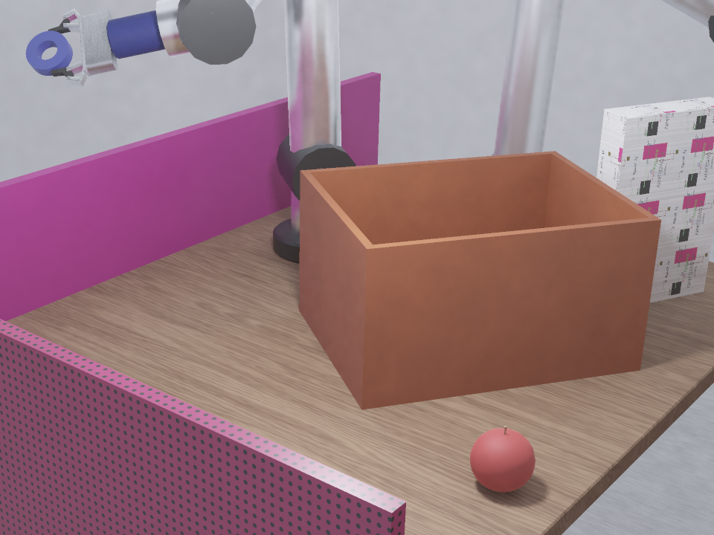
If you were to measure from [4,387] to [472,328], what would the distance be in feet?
1.89

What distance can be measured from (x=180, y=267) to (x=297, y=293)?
8.37 inches

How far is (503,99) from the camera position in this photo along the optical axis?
185.6 cm

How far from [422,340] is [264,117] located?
703 millimetres

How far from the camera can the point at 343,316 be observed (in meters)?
1.49

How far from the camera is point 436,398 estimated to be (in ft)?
4.87

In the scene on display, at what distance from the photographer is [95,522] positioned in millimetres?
1190

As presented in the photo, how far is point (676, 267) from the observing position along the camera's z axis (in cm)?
177.1

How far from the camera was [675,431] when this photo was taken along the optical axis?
2902 millimetres

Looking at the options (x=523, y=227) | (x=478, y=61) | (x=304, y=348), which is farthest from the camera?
(x=478, y=61)

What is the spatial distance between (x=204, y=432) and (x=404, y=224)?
731 mm

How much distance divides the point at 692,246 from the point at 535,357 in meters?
0.41

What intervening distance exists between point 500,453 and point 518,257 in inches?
11.12

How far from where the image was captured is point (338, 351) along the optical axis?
60.26 inches

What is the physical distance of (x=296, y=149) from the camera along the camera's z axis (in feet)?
6.04

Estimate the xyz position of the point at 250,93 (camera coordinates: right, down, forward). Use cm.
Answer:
(-38.4, -62.4, 414.5)

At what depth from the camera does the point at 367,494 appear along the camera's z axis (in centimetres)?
94.2

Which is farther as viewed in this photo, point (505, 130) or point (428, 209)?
point (505, 130)

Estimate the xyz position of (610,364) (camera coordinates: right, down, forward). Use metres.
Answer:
(0.342, 0.131, 1.552)

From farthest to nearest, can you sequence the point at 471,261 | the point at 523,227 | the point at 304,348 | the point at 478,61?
1. the point at 478,61
2. the point at 523,227
3. the point at 304,348
4. the point at 471,261

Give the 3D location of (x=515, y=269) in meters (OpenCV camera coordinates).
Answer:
(0.198, 0.002, 1.445)

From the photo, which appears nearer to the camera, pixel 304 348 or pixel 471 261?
pixel 471 261
